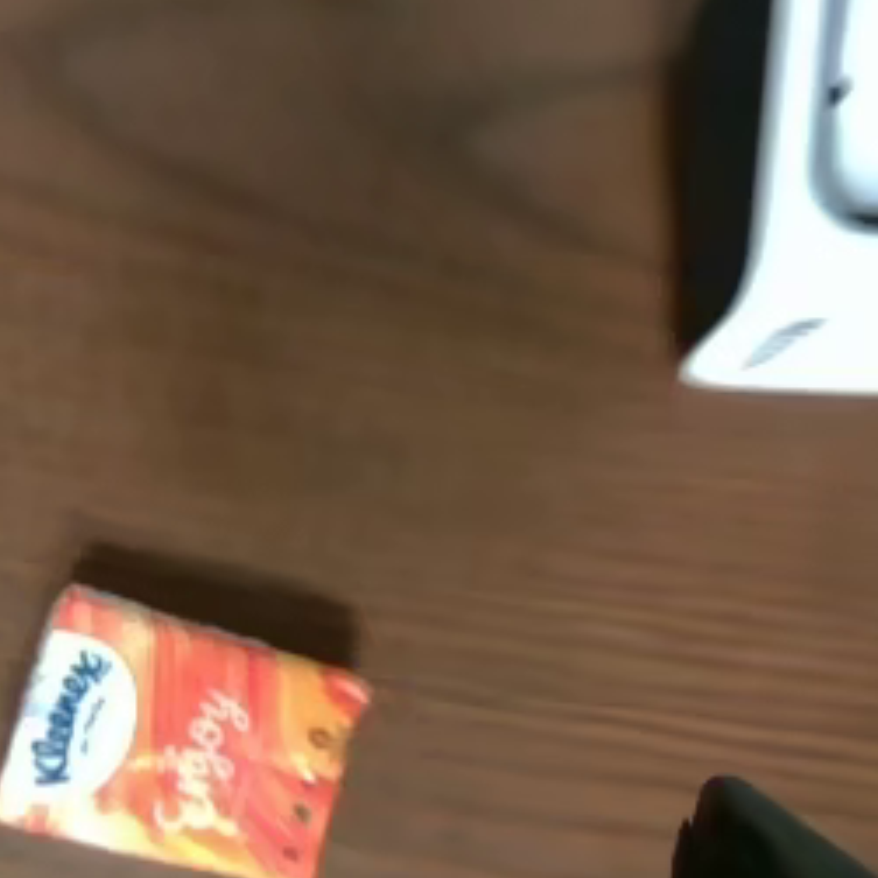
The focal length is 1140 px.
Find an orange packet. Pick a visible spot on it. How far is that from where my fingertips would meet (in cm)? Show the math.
Where the fingertips would meet: at (302, 842), depth ≈ 9.5 cm
Orange packet: at (183, 722), depth ≈ 25.0 cm
Forward = object depth − fingertip depth = 25.0 − 9.5 = 15.5 cm
Right of the fingertips ≈ -2.8 cm
Down from the fingertips ≈ 2.8 cm
Distance = √(forward² + right² + down²) = √(15.5² + (-2.8)² + 2.8²) = 16.0 cm
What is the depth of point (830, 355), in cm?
28.4
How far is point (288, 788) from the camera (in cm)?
25.0
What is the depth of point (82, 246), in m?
0.30
